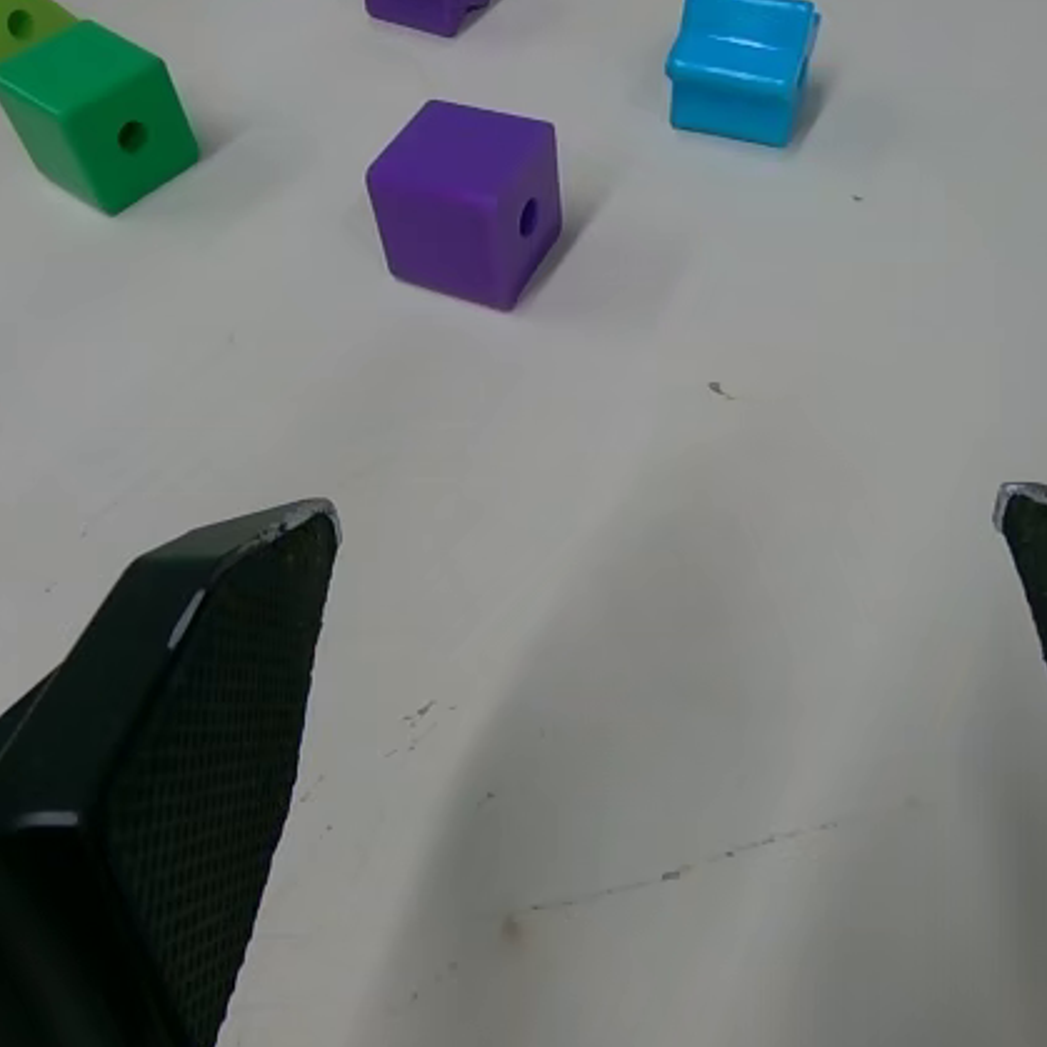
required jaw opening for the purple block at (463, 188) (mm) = 43
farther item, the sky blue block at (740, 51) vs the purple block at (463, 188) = sky blue block
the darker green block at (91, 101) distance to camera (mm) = 213
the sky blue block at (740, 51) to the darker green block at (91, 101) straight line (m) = 0.146
